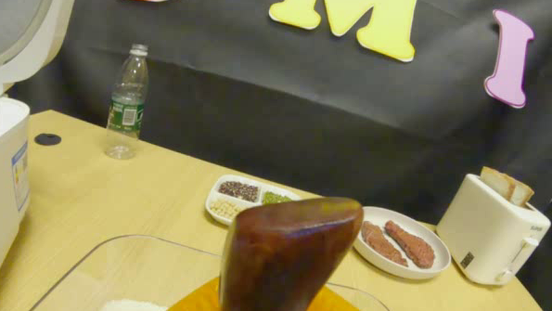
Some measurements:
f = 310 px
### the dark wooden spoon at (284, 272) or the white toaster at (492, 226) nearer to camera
The dark wooden spoon.

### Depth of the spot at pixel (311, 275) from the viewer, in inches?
2.4 in.

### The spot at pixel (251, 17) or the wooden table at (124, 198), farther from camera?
The spot at pixel (251, 17).

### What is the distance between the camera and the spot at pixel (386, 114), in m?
0.658 m.

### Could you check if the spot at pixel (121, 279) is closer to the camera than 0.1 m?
No.

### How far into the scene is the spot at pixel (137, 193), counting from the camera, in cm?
41.2 cm.

